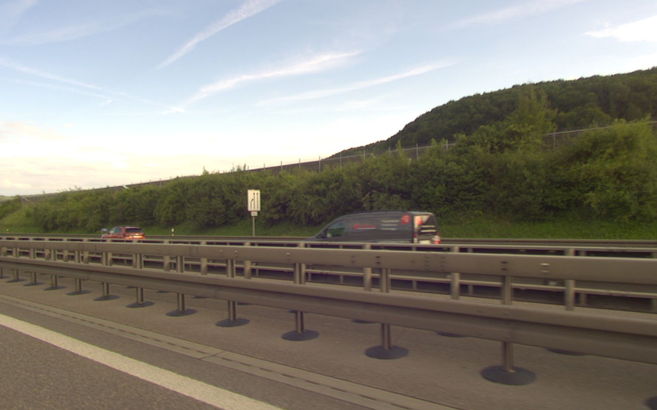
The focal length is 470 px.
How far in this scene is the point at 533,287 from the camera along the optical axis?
18.5 feet

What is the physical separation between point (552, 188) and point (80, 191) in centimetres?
7390

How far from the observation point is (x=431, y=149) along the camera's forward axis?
34733mm

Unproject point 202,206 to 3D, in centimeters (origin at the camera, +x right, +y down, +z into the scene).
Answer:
(-1181, 18, 4309)

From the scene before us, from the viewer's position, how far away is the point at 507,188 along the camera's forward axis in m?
29.5

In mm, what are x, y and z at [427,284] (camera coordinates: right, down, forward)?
(1379, 1091, 6539)

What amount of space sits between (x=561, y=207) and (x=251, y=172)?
110 feet

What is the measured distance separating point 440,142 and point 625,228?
13.7 metres

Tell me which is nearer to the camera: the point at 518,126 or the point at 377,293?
the point at 377,293

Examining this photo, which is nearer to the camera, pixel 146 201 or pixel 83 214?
pixel 146 201

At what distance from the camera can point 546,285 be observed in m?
5.51

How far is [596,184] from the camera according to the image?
81.8 feet

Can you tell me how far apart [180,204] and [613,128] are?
3888cm

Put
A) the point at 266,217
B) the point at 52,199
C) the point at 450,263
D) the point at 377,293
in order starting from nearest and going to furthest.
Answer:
the point at 450,263 < the point at 377,293 < the point at 266,217 < the point at 52,199

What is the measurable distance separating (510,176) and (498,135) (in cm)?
530

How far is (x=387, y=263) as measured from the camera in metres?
4.97

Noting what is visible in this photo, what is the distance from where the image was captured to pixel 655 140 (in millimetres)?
26517

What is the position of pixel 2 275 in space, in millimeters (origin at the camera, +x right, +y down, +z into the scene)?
(-9795, 2065, 13519)

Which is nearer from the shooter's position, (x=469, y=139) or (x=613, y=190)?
(x=613, y=190)

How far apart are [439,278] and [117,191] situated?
70.2 meters

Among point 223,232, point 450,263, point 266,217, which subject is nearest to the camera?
point 450,263

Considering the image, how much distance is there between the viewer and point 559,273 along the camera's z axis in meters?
3.98

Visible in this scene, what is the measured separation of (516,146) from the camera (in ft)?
100
